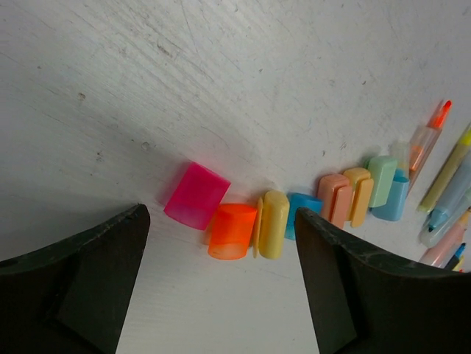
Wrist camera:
Question: I need the length of the orange cap at pixel x=234, y=219.
(A) 2 cm
(B) 3 cm
(C) 5 cm
Answer: B

Question: Tell me the distance between the yellow pen at pixel x=427, y=204 and the orange cap at pixel x=234, y=219.
(A) 51 cm
(B) 25 cm
Answer: B

Question: From where this photo was taken, how far away is the yellow pen at pixel x=427, y=204?
(A) 14 cm
(B) 7 cm
(C) 30 cm
(D) 64 cm
Answer: C

